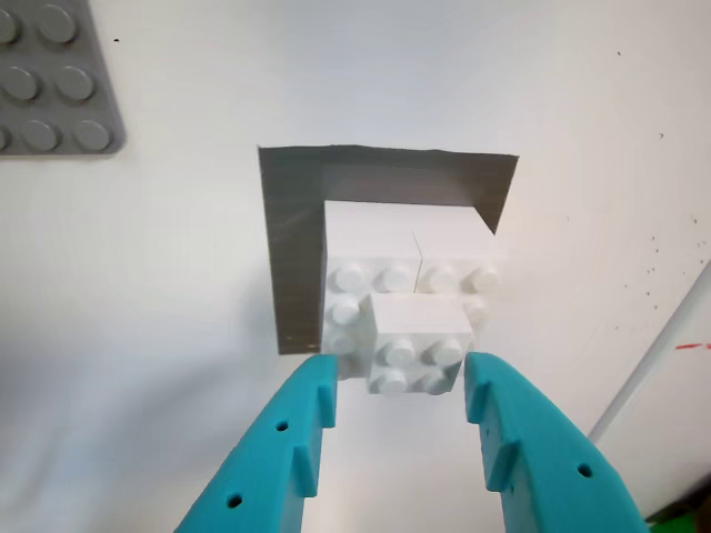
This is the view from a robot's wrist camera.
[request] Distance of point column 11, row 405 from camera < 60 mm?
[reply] no
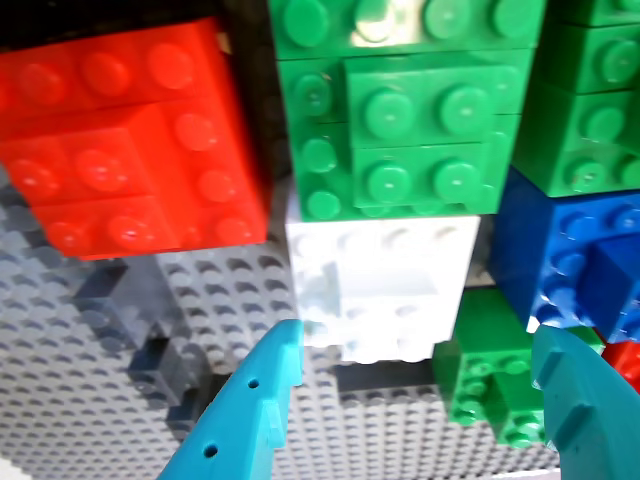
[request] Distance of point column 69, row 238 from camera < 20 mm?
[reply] no
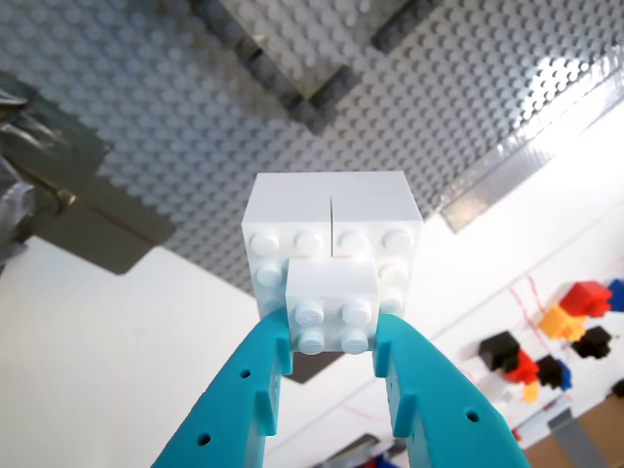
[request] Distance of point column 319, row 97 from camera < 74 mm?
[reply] no
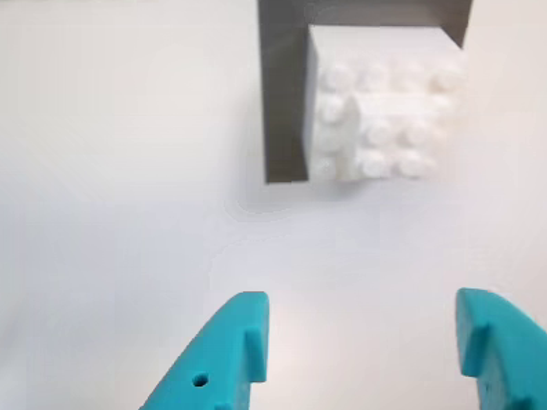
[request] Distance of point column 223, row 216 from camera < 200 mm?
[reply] yes
